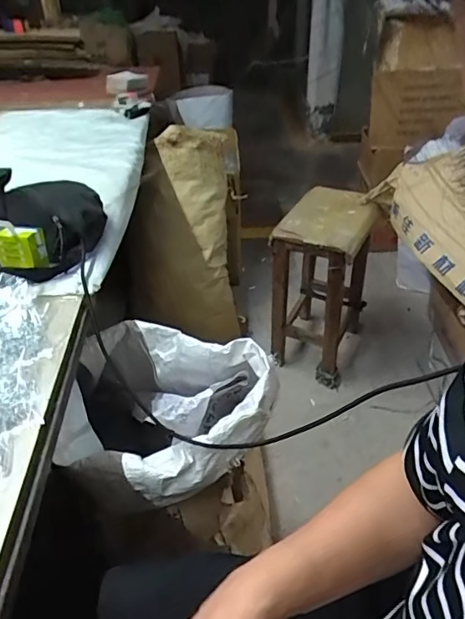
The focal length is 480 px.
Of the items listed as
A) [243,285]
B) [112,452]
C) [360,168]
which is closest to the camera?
[112,452]

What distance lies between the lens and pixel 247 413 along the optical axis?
24.19 inches

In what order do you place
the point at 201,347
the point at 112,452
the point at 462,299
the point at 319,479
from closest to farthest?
the point at 112,452, the point at 201,347, the point at 462,299, the point at 319,479

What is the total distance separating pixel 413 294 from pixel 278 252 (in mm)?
932

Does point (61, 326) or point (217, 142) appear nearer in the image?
point (61, 326)

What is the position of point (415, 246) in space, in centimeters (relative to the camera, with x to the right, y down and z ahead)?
(47.8, -16.6, 125.5)

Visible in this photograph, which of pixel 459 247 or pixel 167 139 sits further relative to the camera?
pixel 167 139

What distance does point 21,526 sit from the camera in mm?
398

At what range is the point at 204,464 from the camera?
1.956 feet

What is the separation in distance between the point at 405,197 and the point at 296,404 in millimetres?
770

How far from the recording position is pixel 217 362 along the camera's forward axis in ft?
2.319

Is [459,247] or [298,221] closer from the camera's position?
[459,247]

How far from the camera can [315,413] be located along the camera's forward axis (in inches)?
61.03

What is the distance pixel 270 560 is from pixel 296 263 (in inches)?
65.61

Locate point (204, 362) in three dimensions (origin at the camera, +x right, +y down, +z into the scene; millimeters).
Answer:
(-42, 81, 726)

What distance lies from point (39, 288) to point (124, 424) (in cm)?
35.0

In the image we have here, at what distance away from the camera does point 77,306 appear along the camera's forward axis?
2.119 ft

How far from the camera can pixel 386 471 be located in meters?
0.416

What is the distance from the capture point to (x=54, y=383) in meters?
0.523

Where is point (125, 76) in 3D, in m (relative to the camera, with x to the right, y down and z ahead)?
(-0.436, -0.955, 1.958)

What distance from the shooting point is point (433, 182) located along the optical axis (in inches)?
49.65

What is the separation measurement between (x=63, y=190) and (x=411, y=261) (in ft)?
5.370

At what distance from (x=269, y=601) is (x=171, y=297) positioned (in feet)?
4.393
